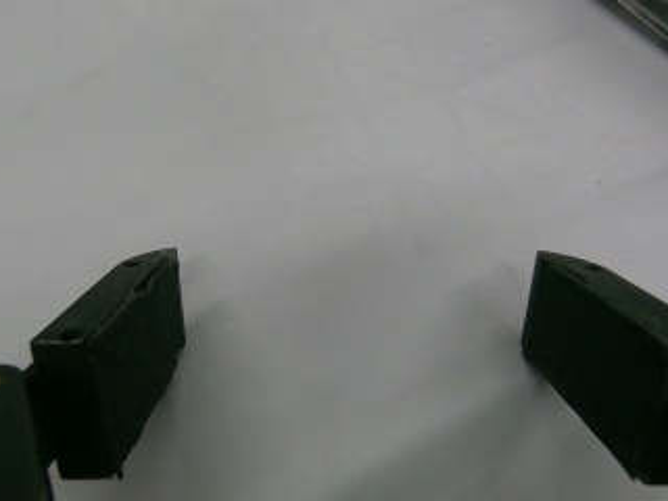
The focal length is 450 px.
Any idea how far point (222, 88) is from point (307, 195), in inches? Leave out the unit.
2.0
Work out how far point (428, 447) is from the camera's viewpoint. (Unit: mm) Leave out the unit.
100
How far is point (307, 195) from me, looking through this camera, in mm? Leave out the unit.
129
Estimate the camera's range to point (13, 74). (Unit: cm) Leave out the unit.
14.7
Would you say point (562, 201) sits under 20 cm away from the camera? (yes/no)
yes
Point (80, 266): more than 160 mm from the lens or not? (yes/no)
no
